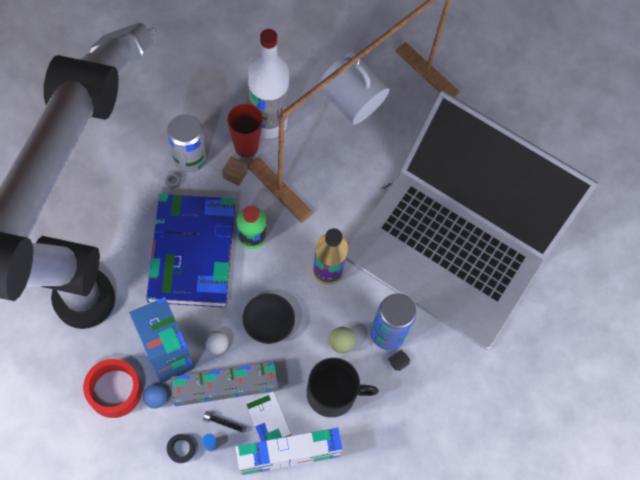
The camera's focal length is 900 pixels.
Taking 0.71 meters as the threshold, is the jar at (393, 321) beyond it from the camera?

Yep

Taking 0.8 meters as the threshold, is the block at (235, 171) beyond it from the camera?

Yep

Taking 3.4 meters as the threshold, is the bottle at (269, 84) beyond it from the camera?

Nope

